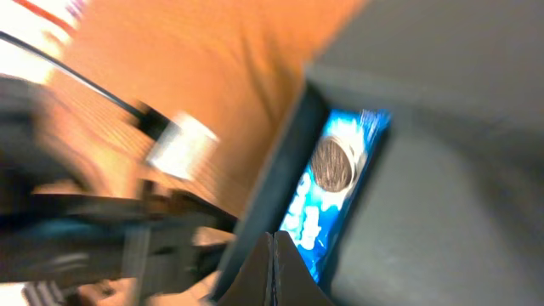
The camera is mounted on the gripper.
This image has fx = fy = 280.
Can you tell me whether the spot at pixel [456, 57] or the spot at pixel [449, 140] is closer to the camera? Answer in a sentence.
It's the spot at pixel [456, 57].
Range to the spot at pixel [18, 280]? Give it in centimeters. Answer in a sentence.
The camera is 15.7 centimetres from the spot at pixel [18, 280].
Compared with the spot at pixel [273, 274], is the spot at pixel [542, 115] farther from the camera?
Yes
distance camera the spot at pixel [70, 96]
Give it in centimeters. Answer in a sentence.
The spot at pixel [70, 96] sits about 54.4 centimetres away.
